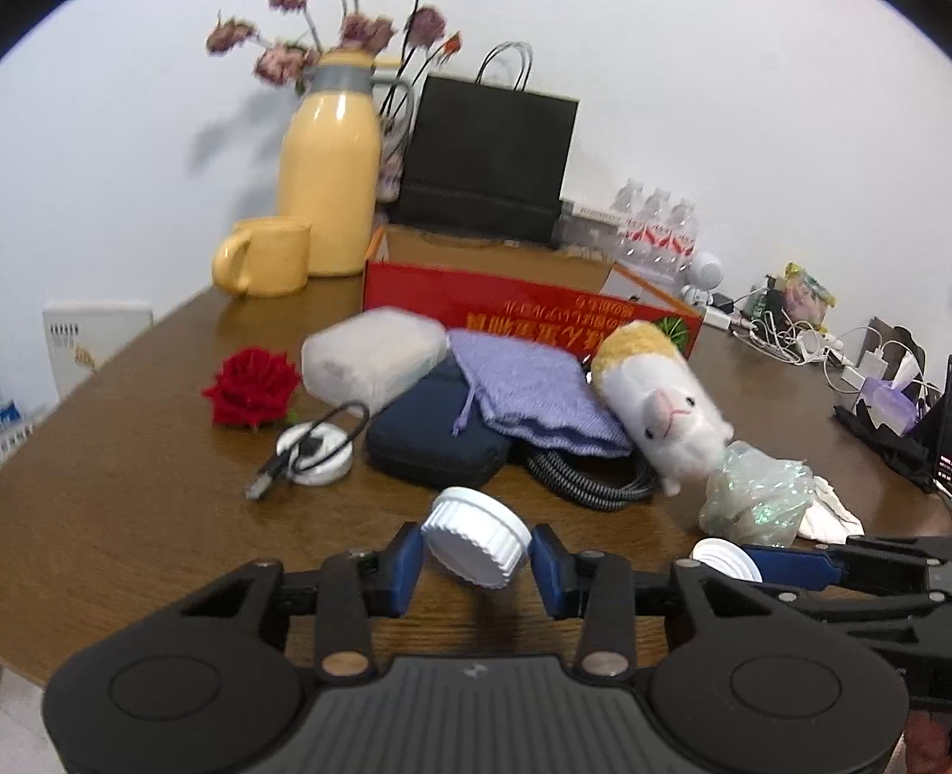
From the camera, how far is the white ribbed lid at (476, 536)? 13.4 cm
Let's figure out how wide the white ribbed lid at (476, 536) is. 3.5 cm
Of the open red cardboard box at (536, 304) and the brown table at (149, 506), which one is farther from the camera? The open red cardboard box
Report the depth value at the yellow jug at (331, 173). 45.4 cm
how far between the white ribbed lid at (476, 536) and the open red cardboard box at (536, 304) 27.2 cm
